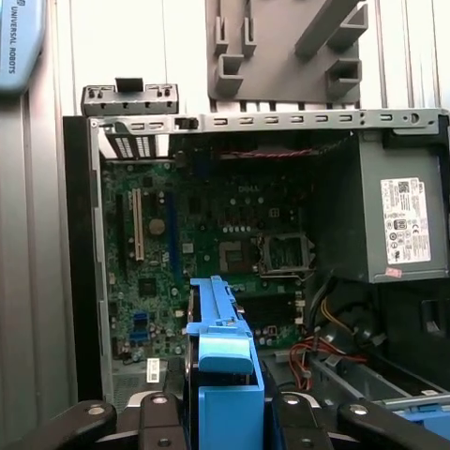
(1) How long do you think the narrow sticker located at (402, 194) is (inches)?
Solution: It comes to about 3.1 in.
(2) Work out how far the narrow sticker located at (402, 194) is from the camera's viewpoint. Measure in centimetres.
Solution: Around 33.9 cm.
